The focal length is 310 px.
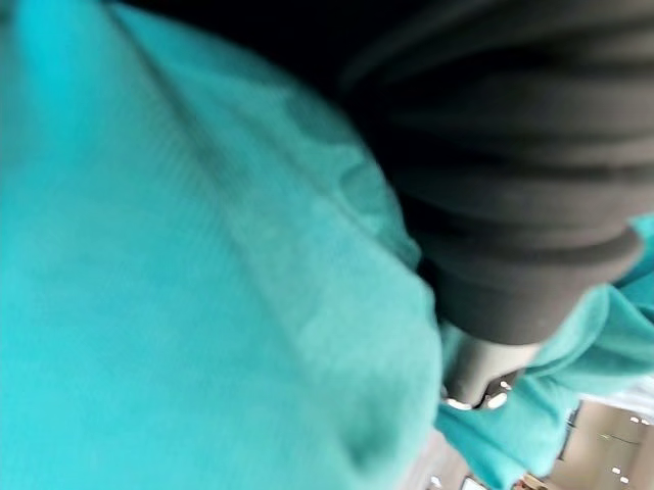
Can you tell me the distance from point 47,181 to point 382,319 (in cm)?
7.9

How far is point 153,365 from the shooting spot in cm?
5.7

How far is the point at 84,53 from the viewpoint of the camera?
62 millimetres

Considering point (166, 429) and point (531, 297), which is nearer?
point (166, 429)

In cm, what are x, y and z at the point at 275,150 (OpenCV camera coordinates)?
(-1.3, -2.2, 6.6)

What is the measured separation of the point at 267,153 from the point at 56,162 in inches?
1.80

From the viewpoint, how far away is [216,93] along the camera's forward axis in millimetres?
72

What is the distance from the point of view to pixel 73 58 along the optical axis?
0.203 feet

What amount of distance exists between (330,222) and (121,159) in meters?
0.05

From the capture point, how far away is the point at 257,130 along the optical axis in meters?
0.07

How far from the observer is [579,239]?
0.219ft

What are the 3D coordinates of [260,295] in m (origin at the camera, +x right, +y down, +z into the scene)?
(-0.016, 0.009, 0.067)

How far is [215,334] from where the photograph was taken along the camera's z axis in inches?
2.44

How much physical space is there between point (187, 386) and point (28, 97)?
6.8 centimetres

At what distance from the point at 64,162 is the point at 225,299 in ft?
0.15

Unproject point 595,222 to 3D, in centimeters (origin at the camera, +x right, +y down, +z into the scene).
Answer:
(5.5, -0.7, 6.5)

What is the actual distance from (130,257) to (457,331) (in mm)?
84

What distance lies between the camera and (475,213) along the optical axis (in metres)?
0.06

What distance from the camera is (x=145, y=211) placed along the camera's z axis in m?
0.07
